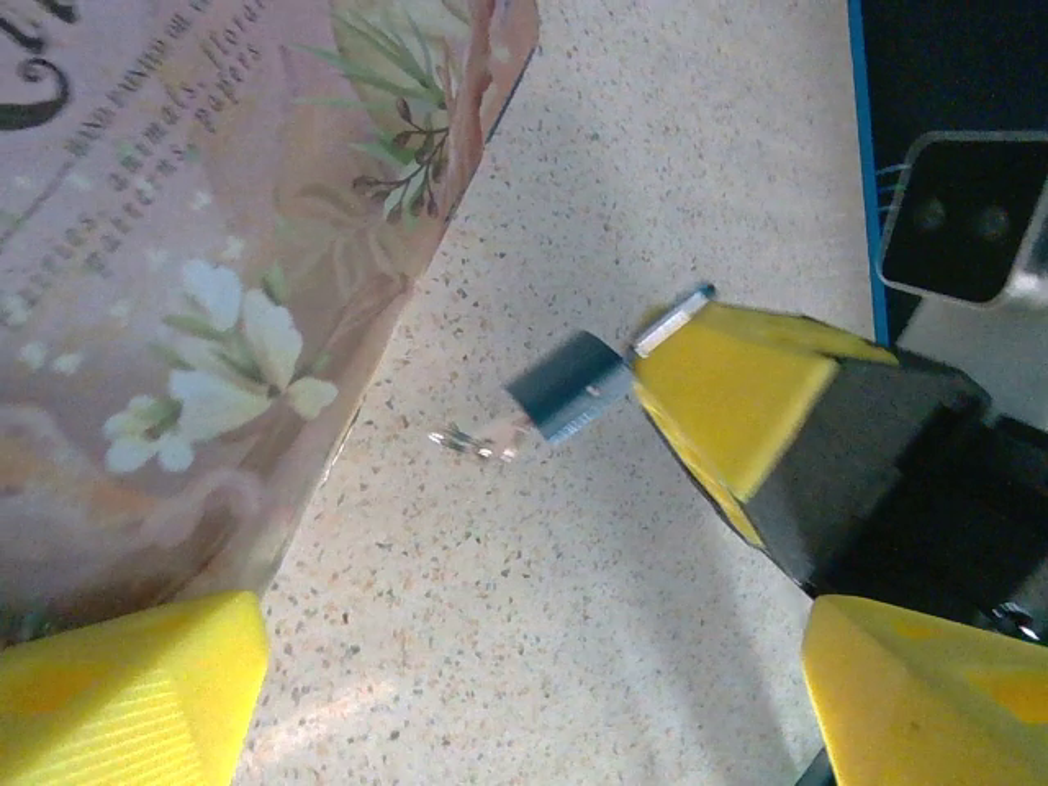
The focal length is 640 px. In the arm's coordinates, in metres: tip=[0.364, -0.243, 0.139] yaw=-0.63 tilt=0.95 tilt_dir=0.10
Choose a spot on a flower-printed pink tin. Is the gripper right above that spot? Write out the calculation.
Flower-printed pink tin: at (197, 246)
Where the gripper would land: (213, 540)
Gap right in the picture ≈ -0.035 m
Gap up in the picture ≈ 0.058 m
Picture right, in the arm's axes = (cos(yaw), sin(yaw)) = (cos(-0.63), sin(-0.63)) = (0.808, -0.589)
Picture up, in the arm's axes = (-sin(yaw), cos(yaw)) = (0.589, 0.808)
Move = gap right · picture right + gap up · picture up = -0.035 · (0.808, -0.589) + 0.058 · (0.589, 0.808) = (0.006, 0.067) m
New position = tip + move = (0.364, -0.243) + (0.006, 0.067) = (0.370, -0.176) m
Distance to move = √(0.006² + 0.067²) = 0.067 m
Lined up (within 0.02 m)? 0.067 ≥ 0.02, so no
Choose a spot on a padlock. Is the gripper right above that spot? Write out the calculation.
Padlock: at (565, 388)
Where the gripper would land: (213, 540)
Gap right in the picture ≈ 0.038 m
Gap up in the picture ≈ 0.040 m
Picture right, in the arm's axes = (cos(yaw), sin(yaw)) = (cos(-0.63), sin(-0.63)) = (0.808, -0.589)
Picture up, in the arm's axes = (-sin(yaw), cos(yaw)) = (0.589, 0.808)
Move = gap right · picture right + gap up · picture up = 0.038 · (0.808, -0.589) + 0.040 · (0.589, 0.808) = (0.054, 0.010) m
New position = tip + move = (0.364, -0.243) + (0.054, 0.010) = (0.418, -0.233) m
Distance to move = √(0.054² + 0.010²) = 0.055 m
Lined up (within 0.02 m)? 0.055 ≥ 0.02, so no
